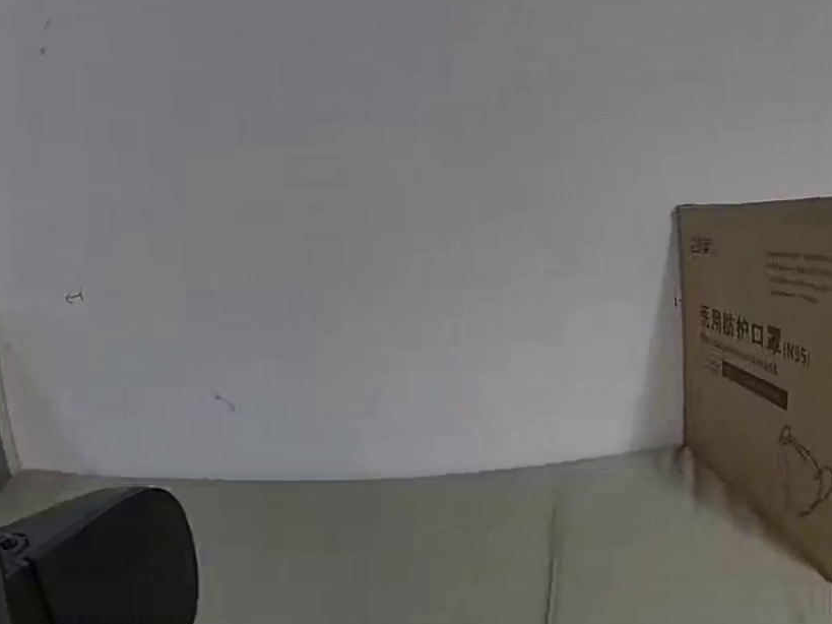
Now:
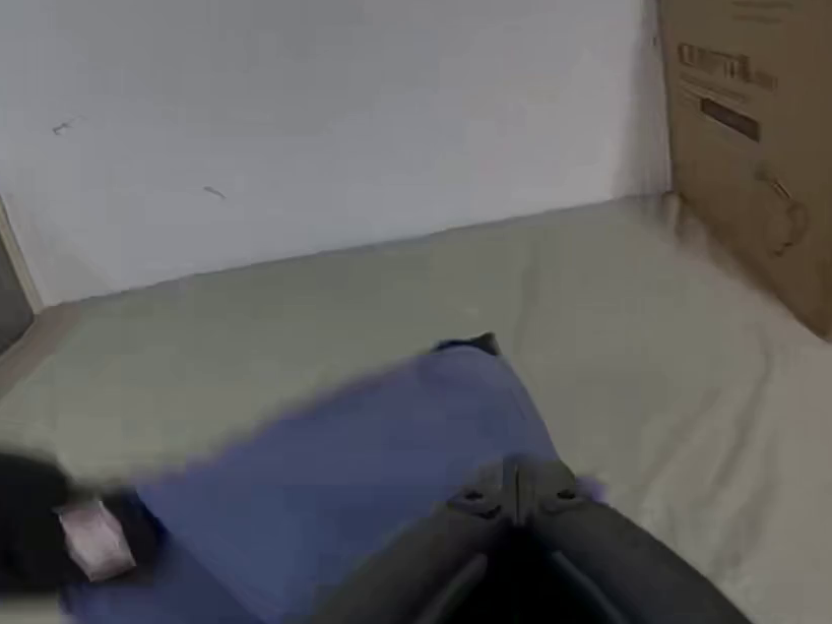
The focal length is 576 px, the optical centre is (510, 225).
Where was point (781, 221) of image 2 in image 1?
[806, 483]
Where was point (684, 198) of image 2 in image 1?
[697, 452]
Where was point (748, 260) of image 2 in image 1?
[767, 518]
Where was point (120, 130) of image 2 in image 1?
[134, 316]
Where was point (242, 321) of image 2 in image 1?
[246, 543]
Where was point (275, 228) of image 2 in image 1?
[282, 447]
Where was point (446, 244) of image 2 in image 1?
[460, 489]
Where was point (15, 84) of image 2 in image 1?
[33, 237]
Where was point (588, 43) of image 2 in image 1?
[613, 300]
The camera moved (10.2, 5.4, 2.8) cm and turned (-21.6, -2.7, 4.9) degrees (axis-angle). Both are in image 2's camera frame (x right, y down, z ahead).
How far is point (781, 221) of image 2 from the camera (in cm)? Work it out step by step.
In image 1: (806, 483)
Lens distortion: too large to triangulate
Depth by eye ~ 69.9 cm
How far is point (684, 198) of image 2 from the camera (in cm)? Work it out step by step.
In image 1: (697, 452)
Lens distortion: too large to triangulate
Depth by eye ~ 110.0 cm
